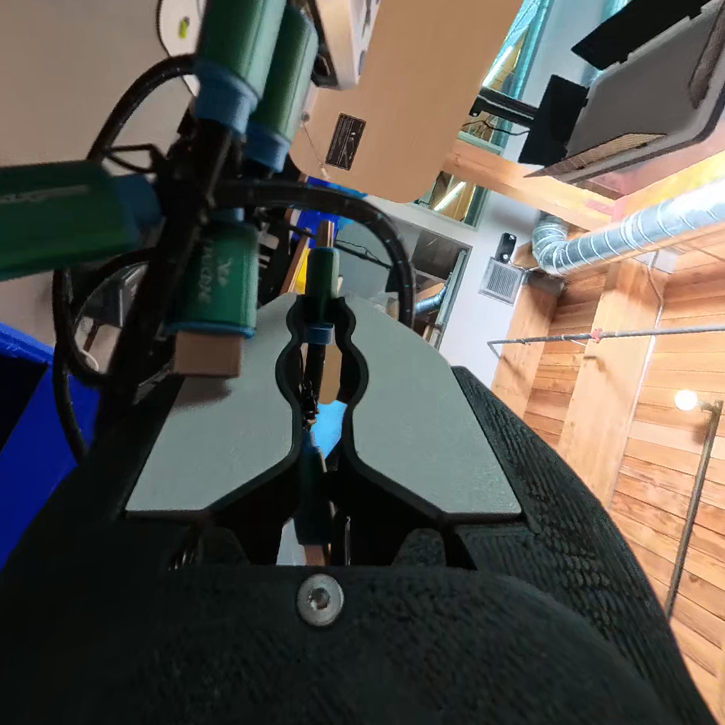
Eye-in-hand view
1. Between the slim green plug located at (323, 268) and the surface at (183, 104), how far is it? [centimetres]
~53.9 cm
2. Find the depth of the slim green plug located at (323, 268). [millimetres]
Depth: 129 mm.
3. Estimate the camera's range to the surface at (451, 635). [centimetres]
Roughly 5.2 cm.
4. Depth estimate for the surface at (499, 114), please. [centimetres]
I'd say 219.9 cm.
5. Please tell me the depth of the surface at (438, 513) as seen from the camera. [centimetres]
The depth is 6.8 cm.
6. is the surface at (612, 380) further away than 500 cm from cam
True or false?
false
